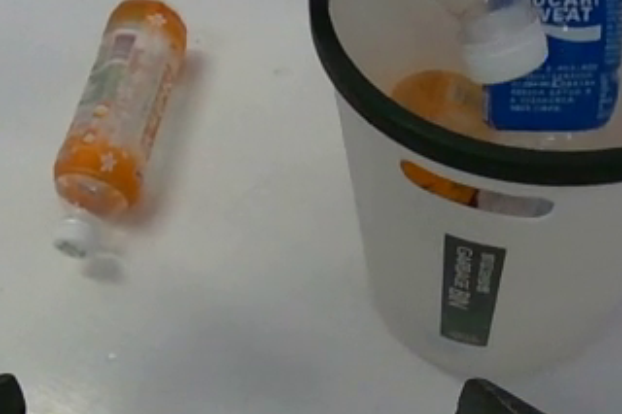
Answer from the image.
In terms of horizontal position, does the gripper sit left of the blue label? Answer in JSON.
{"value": true}

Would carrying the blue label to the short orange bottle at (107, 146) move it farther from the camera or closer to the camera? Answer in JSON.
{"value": "farther"}

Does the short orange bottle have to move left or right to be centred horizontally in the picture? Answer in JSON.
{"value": "right"}

